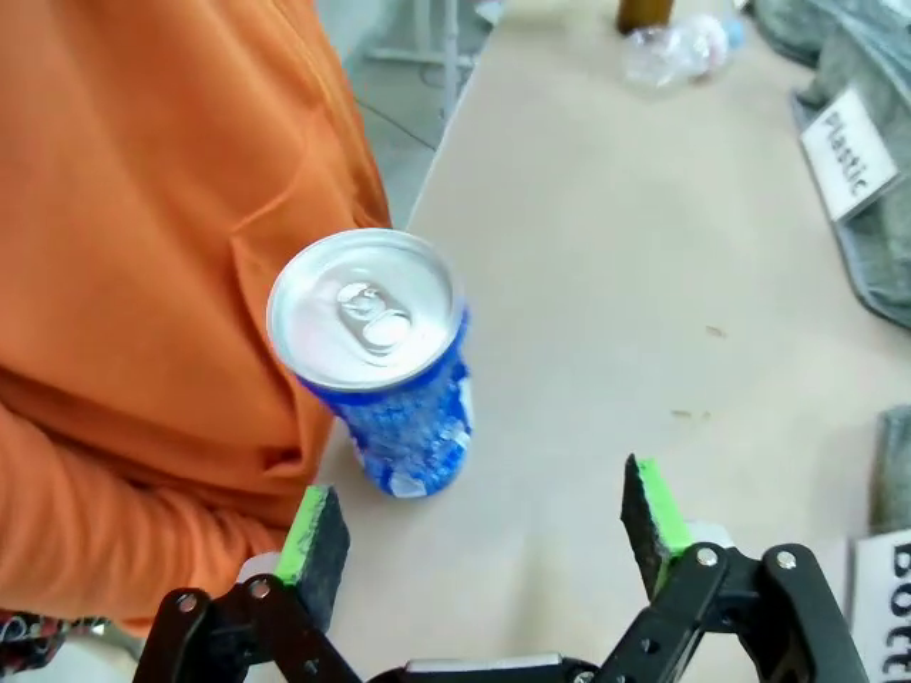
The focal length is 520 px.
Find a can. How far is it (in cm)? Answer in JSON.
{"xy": [377, 363], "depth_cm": 12.5}
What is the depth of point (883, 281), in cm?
26.8
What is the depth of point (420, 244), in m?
0.14
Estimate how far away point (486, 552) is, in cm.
22.1
